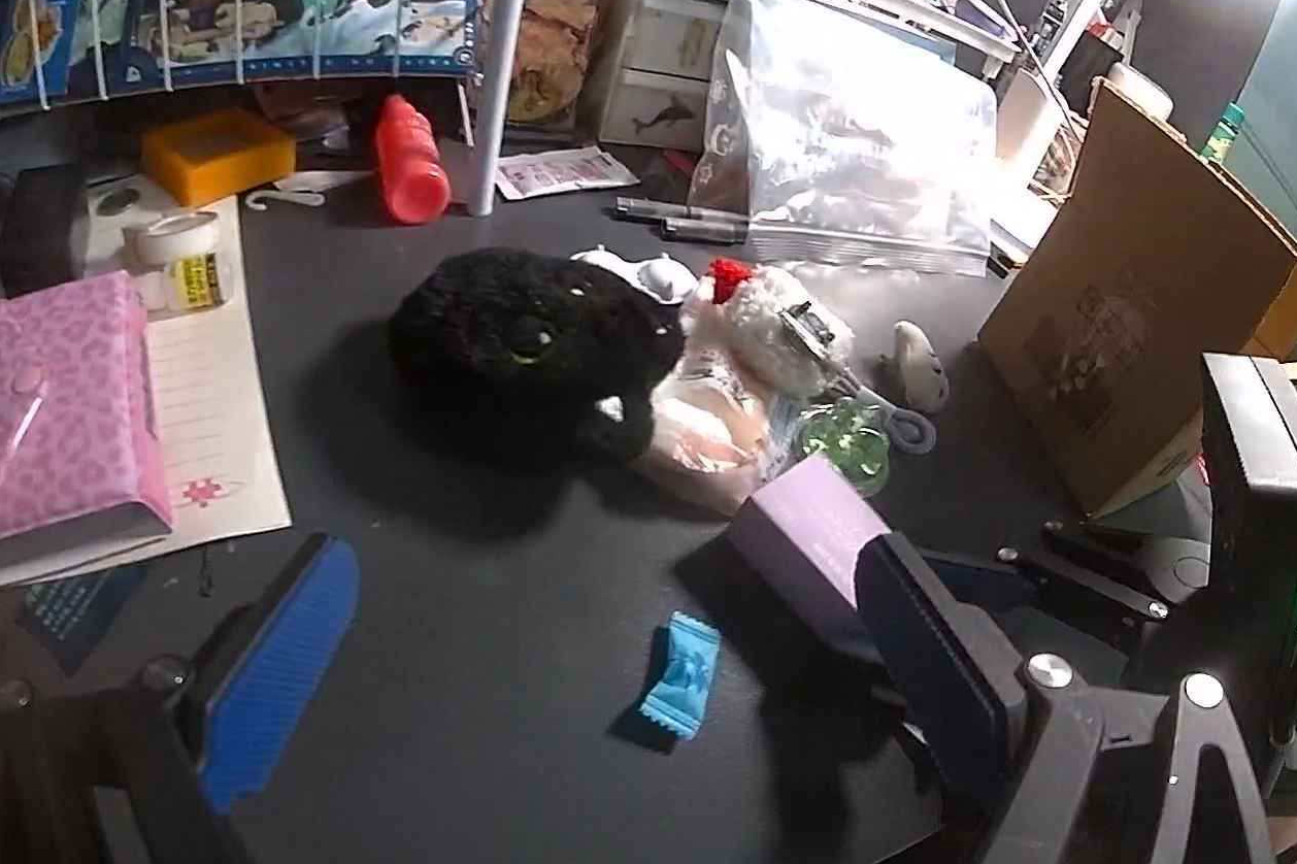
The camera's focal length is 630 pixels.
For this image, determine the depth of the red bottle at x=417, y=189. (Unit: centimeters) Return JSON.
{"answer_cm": 28.9}
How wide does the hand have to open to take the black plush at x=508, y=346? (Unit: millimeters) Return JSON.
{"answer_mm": 94}
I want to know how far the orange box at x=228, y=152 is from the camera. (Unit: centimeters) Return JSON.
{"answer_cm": 26.9}
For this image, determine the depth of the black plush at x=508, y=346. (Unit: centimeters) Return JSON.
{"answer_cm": 19.6}
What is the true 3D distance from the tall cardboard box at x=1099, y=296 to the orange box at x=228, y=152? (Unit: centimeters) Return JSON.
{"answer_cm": 45.1}
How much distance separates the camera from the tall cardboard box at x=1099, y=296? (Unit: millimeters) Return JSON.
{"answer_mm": 249}
